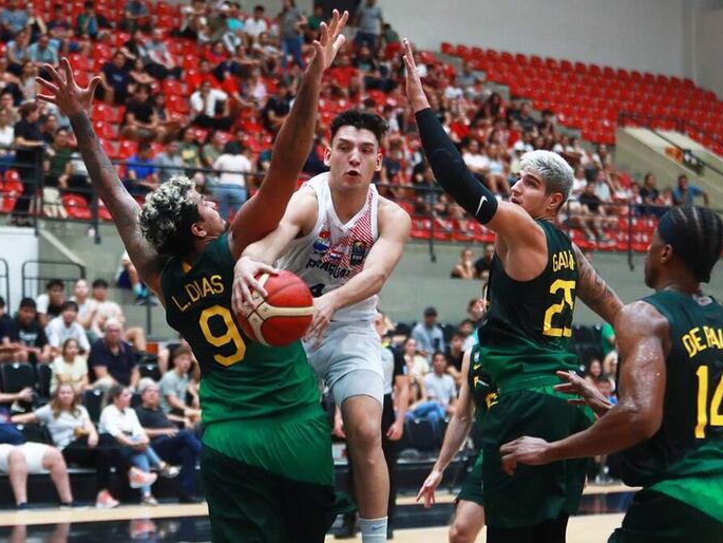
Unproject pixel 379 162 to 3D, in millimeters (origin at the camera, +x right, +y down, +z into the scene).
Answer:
(84, -513, 5929)

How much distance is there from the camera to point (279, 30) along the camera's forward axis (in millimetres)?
20802

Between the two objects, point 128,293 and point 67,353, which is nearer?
point 67,353

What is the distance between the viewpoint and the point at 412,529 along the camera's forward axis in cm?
983

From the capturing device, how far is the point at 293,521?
4509 mm

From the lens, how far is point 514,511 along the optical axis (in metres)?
5.00

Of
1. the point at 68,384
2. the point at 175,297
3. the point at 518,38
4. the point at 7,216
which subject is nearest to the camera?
the point at 175,297

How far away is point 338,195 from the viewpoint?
575 centimetres

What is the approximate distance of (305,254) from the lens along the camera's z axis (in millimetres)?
5704

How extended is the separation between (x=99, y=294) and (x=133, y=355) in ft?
3.13

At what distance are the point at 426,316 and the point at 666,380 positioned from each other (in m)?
11.8

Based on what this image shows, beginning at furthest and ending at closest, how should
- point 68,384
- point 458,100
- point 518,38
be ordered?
point 518,38, point 458,100, point 68,384

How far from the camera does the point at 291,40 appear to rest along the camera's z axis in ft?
67.2

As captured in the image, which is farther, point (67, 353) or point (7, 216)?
point (7, 216)

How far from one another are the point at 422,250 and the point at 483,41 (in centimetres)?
938

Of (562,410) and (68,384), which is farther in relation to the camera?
(68,384)

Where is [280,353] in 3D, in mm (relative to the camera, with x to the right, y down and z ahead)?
(-288, 290, 4482)

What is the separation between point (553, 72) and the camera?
2633 cm

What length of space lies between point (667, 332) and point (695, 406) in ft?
0.79

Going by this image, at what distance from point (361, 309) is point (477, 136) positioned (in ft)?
49.6

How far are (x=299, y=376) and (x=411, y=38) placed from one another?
20.9 metres

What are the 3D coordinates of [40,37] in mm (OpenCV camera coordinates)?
(-4146, -3021, 16328)

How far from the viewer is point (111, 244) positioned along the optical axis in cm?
1532
